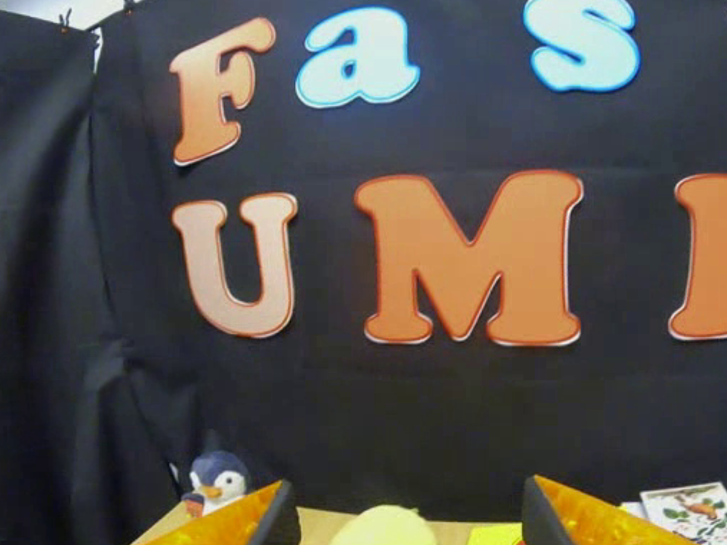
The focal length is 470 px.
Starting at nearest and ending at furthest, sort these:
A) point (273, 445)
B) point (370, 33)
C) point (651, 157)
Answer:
point (651, 157), point (370, 33), point (273, 445)

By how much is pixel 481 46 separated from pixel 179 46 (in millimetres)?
748

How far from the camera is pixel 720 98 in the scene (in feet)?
1.833

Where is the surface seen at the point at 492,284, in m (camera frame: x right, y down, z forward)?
(0.205, 0.021, 0.730)

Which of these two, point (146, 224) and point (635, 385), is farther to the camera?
point (146, 224)

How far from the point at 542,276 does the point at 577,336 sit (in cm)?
12.5

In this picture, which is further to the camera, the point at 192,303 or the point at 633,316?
the point at 192,303

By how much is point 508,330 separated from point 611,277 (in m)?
0.194

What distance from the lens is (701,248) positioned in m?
0.600

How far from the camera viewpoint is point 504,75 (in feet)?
2.287

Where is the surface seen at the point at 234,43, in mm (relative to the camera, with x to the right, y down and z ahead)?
(-302, -591, 919)

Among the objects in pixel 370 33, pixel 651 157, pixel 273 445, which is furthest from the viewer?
pixel 273 445

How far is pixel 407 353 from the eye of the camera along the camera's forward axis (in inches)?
31.42

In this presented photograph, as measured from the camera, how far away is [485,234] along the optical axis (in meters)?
0.729

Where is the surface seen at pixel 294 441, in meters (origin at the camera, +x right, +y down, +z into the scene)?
(-0.151, 0.400, 0.919)

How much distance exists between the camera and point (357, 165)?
80.9cm

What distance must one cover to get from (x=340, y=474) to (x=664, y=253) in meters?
0.772

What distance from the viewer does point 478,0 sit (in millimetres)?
702

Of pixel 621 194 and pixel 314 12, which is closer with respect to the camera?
pixel 621 194

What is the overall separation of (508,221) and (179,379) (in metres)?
0.860

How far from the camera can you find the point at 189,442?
1.067m

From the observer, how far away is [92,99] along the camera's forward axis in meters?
1.125

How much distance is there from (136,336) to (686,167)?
123.2cm
